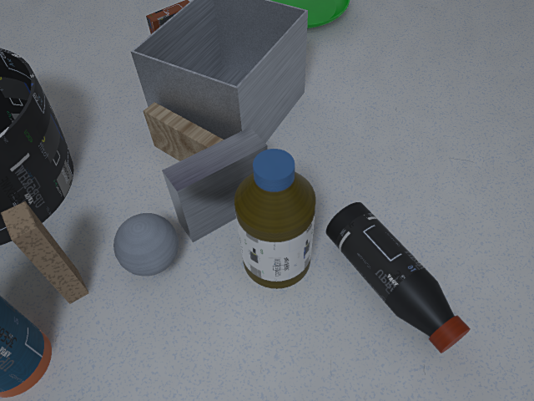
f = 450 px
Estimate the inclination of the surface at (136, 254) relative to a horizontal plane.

49°.

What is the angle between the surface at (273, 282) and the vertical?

0°.

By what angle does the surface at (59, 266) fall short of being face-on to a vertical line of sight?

90°.

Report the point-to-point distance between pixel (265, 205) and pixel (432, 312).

0.155 m.

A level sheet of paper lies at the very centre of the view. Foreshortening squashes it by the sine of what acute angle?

53°.

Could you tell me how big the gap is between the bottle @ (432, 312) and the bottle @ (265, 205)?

0.016 m.

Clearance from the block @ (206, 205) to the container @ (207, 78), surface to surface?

0.021 m.

